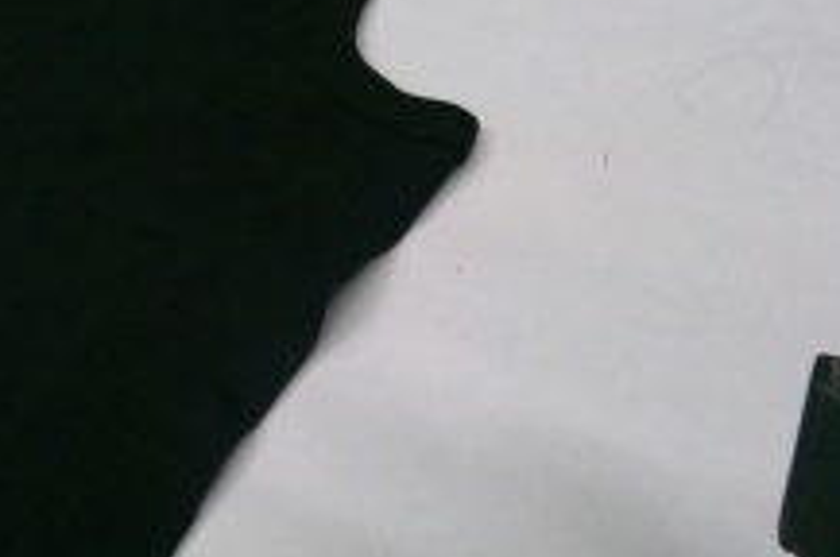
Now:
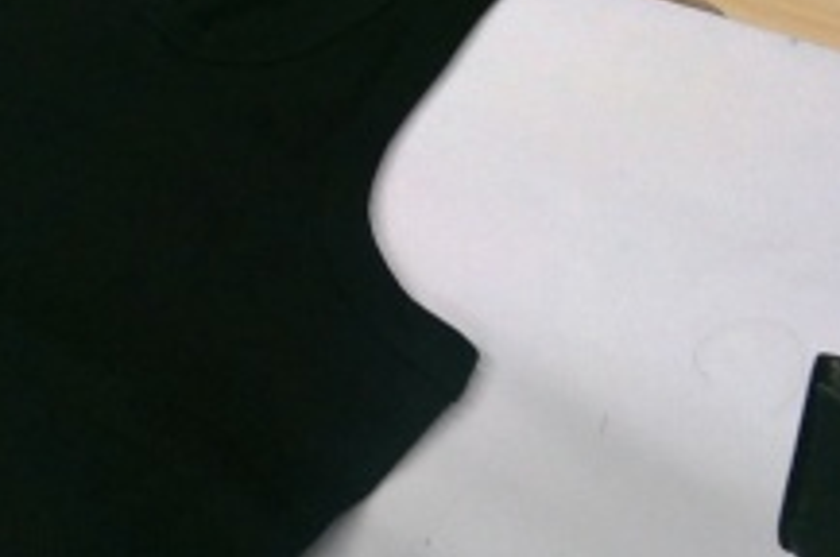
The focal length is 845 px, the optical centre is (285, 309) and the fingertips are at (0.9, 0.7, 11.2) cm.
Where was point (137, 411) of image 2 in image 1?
[163, 216]
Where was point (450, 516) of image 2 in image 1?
[476, 248]
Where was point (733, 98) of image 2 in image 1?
out of view
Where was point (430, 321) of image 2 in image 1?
[427, 106]
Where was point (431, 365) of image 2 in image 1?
[435, 135]
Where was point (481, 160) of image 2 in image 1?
out of view
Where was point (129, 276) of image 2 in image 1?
[138, 127]
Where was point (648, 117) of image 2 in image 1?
out of view
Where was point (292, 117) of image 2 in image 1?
out of view
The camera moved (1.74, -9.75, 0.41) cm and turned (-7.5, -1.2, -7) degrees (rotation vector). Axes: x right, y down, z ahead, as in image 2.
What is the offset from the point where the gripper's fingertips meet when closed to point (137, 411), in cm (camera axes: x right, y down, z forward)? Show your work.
In image 1: (163, 216)
Lens distortion: small
Without the rotation = (163, 216) rotated by (7.5, 1.2, 7) degrees = (198, 89)
Disparity in y = 89 − 411 = -322 px
Pixels from centre = 89 − 309 = -220 px
Depth = (focal length × move down − pixels from centre × move ahead) / disparity = (845 × (-9.75) − (-220) × 0.41) / (-322) = (-8238.75 − (-90.2)) / (-322) = -8148.55 / (-322) = 25.3 cm
Right of the camera = (x − centre x) × depth / focal length = (137 − 285) × 25.3 / 845 = -4.4 cm
Down from the camera = (y − centre y) × depth / focal length = (411 − 309) × 25.3 / 845 = 3.1 cm
From the fingertips = (right, down, depth) − fingertips = (-4.4, 3.1, 25.3) − (0.9, 0.7, 11.2) = (-5.3, 2.4, 14.1) cm
Between the fingers? no
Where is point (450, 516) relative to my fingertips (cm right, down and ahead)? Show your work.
In image 1: (476, 248)
Lens distortion: small
Without the rotation = (476, 248) rotated by (7.5, 1.2, 7) degrees = (511, 160)
Disparity in y = 160 − 516 = -356 px
Pixels from centre = 160 − 309 = -149 px
Depth = (focal length × move down − pixels from centre × move ahead) / disparity = (845 × (-9.75) − (-149) × 0.41) / (-356) = (-8238.75 − (-61.09)) / (-356) = -8177.66 / (-356) = 23.0 cm
Right of the camera = (x − centre x) × depth / focal length = (450 − 285) × 23.0 / 845 = 4.5 cm
Down from the camera = (y − centre y) × depth / focal length = (516 − 309) × 23.0 / 845 = 5.6 cm
From the fingertips = (right, down, depth) − fingertips = (4.5, 5.6, 23.0) − (0.9, 0.7, 11.2) = (3.6, 4.9, 11.8) cm
Between the fingers? no
